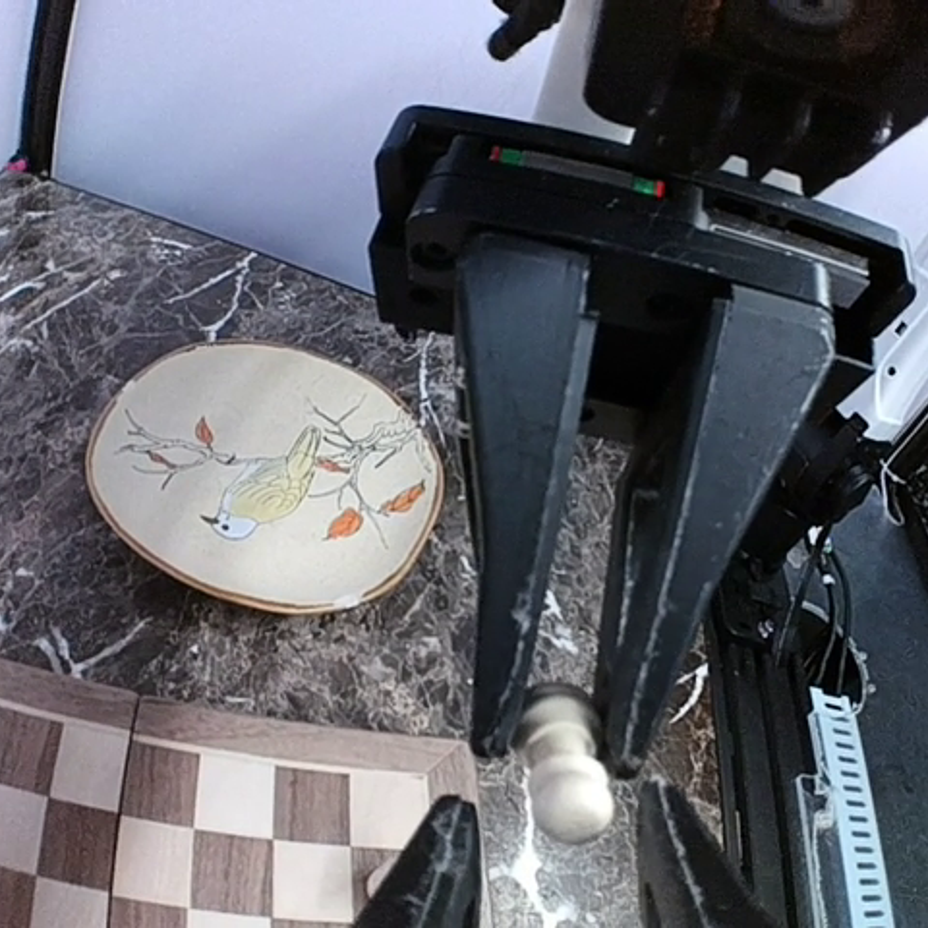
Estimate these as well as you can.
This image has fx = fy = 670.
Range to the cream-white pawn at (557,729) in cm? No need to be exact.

Approx. 9 cm.

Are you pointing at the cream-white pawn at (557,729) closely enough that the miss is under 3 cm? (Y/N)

Y.

